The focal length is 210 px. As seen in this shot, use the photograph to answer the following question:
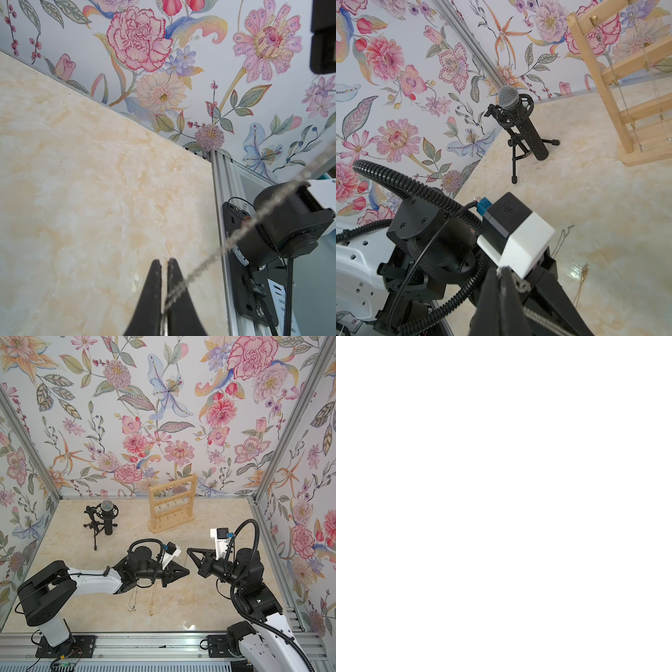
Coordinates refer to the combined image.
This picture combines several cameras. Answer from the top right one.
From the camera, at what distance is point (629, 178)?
418 mm

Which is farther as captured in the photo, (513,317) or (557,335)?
(557,335)

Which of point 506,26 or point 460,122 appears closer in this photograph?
point 506,26

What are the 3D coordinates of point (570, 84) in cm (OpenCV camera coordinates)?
(23.1, -27.3, 73.5)

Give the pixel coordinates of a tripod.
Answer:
(517, 155)

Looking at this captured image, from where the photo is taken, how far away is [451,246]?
19.7 centimetres

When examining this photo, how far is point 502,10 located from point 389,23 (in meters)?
0.38

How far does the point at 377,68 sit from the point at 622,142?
29.52 inches

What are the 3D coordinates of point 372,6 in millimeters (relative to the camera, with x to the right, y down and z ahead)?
(-425, -486, 652)

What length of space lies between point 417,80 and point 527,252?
788mm

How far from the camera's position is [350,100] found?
0.65 m

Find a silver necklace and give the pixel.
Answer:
(548,326)

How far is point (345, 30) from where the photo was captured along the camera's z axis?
0.62 meters

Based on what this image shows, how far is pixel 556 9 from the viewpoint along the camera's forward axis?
1.845ft

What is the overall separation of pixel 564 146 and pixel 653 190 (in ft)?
0.83

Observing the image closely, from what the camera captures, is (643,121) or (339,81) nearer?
(643,121)

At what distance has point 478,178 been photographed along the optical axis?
0.81 meters

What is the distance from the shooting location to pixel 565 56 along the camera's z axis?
0.66m

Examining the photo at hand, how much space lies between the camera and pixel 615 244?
1.193ft
